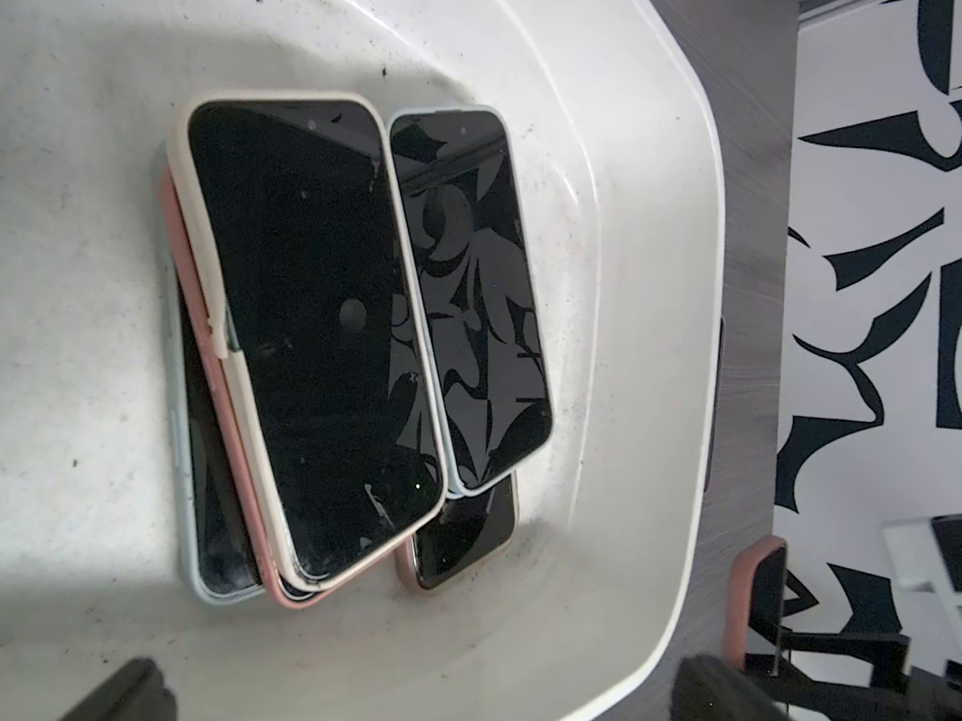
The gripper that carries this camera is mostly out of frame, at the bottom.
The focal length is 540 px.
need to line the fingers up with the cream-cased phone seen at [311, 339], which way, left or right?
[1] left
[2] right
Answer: [1] left
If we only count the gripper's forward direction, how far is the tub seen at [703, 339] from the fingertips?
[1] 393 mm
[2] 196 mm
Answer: [2] 196 mm
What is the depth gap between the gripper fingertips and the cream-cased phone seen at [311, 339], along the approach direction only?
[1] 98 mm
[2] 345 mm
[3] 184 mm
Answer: [1] 98 mm
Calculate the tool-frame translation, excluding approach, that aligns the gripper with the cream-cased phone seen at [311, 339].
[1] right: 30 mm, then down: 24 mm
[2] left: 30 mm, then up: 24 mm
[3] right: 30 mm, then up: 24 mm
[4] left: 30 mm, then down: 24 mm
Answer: [2] left: 30 mm, then up: 24 mm
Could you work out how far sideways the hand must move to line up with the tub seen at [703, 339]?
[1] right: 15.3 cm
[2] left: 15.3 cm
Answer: [1] right: 15.3 cm
